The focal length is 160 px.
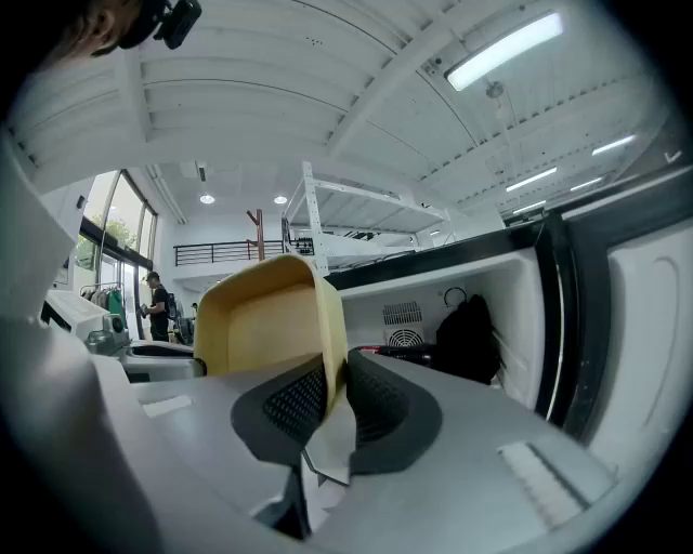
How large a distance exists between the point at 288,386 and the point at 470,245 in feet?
0.573

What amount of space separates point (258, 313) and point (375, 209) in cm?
139.3

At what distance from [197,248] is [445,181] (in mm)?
7979

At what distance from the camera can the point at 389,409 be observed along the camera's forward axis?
0.064 metres

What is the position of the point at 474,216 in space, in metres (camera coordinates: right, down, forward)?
(3.700, -1.575, 3.797)

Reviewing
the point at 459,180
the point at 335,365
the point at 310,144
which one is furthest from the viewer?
the point at 459,180

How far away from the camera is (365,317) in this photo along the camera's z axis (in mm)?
406

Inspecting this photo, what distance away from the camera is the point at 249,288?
146mm

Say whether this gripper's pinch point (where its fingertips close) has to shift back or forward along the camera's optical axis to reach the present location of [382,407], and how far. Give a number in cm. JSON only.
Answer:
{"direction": "back", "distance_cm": 3.7}

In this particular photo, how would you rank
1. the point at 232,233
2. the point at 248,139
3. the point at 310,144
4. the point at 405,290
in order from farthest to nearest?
1. the point at 232,233
2. the point at 310,144
3. the point at 248,139
4. the point at 405,290

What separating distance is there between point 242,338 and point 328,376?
0.116 m

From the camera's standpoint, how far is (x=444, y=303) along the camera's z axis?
0.310m

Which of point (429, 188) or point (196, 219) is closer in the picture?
point (429, 188)

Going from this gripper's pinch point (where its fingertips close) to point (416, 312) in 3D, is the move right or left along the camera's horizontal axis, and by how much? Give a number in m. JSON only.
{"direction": "right", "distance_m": 0.167}

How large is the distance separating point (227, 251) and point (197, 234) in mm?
1416

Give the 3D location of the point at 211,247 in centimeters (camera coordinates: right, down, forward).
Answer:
(-513.4, -96.2, 524.1)

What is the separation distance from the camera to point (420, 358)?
0.275 m

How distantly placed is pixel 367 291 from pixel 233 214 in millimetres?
7352

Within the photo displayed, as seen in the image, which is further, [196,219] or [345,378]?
[196,219]

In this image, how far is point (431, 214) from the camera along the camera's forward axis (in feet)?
5.438

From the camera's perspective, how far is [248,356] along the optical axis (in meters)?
0.145

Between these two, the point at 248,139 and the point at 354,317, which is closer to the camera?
the point at 354,317

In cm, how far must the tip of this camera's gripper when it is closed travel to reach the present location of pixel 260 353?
9.1

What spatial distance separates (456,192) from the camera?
315.1 cm

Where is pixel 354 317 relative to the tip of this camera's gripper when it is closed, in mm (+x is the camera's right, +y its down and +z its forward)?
(33, 67, 312)

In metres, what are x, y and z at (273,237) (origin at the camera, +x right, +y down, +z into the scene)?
(-2.752, -1.338, 5.924)

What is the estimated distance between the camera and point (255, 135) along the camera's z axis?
124.7cm
